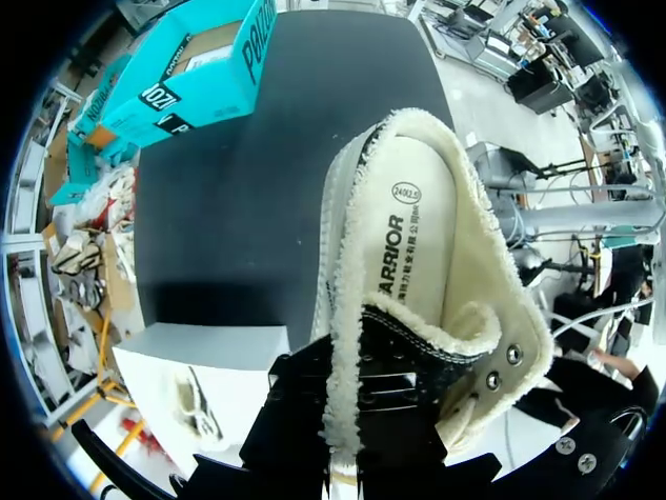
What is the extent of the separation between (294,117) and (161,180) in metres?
0.29

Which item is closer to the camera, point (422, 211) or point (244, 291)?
point (422, 211)

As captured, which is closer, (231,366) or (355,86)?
(231,366)

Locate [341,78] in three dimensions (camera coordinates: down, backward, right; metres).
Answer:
(-0.344, -0.348, 0.011)

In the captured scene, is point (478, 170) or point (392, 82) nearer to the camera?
point (392, 82)

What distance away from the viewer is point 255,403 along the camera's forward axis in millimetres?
336

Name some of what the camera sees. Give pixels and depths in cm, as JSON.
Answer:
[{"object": "shoe", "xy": [419, 241], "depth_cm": 13.6}]

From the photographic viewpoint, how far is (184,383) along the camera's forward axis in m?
0.31

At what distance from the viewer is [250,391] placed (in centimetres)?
33.3

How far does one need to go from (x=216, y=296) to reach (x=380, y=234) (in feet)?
1.07

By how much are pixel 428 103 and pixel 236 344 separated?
0.56m

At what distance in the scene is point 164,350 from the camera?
23.0cm

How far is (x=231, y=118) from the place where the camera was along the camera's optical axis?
33.4 centimetres

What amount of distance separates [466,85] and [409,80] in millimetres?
1500

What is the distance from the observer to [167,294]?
33.6cm

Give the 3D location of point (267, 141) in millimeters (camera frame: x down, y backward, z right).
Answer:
(-189, -344, -115)

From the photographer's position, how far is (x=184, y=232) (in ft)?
1.10

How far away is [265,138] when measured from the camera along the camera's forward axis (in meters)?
0.34
